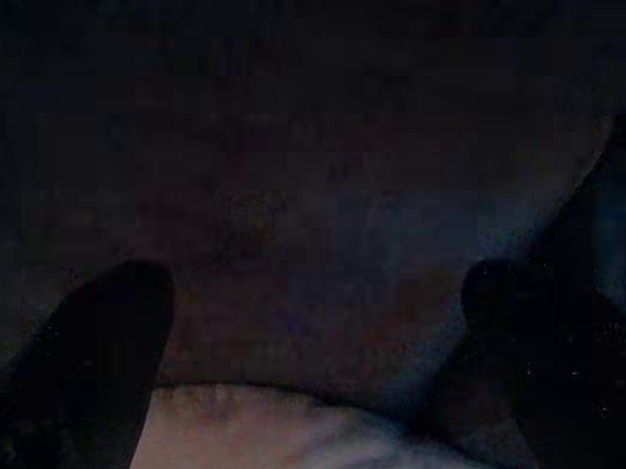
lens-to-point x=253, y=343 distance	0.174 metres
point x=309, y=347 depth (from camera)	0.174 metres
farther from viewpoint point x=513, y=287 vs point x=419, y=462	Point x=419, y=462
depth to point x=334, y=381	0.180 metres
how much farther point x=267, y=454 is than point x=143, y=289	0.090 metres
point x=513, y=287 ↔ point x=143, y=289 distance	0.068 metres
